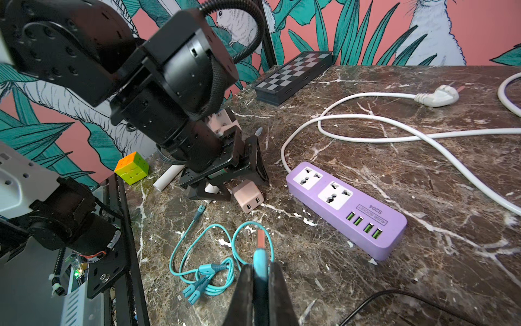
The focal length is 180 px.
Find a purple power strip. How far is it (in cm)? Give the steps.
Location: (364, 219)
Edges: (331, 224), (357, 189)
Span in the image = sqrt((357 - 331)^2 + (224 - 189)^2) = 44 px
Real span ≈ 5.6 cm
Distance from the camera = focal length * real span / span in the image = 180 * 5.6 / 44 = 22.9 cm
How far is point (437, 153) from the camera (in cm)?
27.3
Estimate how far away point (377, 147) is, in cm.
31.8
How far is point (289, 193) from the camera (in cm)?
31.6
